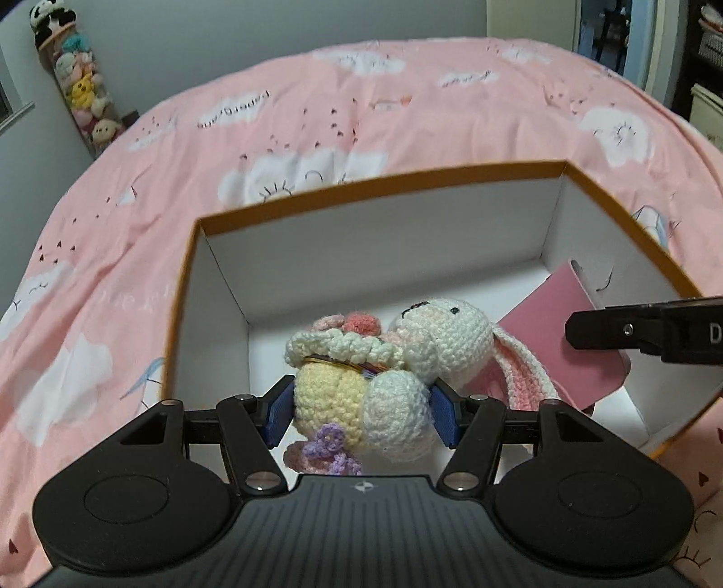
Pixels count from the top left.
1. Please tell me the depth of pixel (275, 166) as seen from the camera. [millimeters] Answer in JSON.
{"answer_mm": 394}
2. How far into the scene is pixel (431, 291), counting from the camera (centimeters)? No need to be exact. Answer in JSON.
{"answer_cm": 29}
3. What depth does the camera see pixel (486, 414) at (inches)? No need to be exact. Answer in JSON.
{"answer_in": 3}
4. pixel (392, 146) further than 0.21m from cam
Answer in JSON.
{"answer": true}
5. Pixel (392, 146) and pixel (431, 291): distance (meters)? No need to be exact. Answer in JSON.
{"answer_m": 0.21}
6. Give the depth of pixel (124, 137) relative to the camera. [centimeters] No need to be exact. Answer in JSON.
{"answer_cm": 75}
